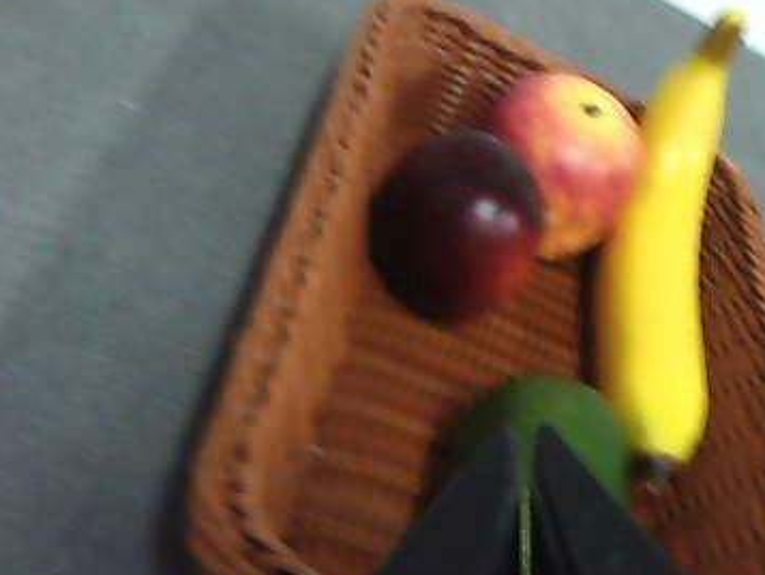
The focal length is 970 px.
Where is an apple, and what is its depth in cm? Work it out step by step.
Location: (575, 134)
Endpoints: (539, 73), (606, 233)
Size in pixels = sqrt((606 - 539)**2 + (233 - 73)**2) = 173 px
True size ~ 7.0 cm
Distance = focal length * true size / size in pixels = 970 * 7.0 / 173 = 39.2 cm
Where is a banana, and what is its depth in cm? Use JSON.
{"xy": [650, 348], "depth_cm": 35.6}
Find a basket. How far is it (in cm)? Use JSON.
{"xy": [341, 391], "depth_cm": 31.8}
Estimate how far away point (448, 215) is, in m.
0.329
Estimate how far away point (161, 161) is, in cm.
36.0
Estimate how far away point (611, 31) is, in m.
0.672
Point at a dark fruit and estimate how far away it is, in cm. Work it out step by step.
Location: (455, 219)
Endpoints: (376, 265), (537, 184)
Size in pixels = sqrt((537 - 376)**2 + (265 - 184)**2) = 180 px
True size ~ 6.5 cm
Distance = focal length * true size / size in pixels = 970 * 6.5 / 180 = 35.0 cm
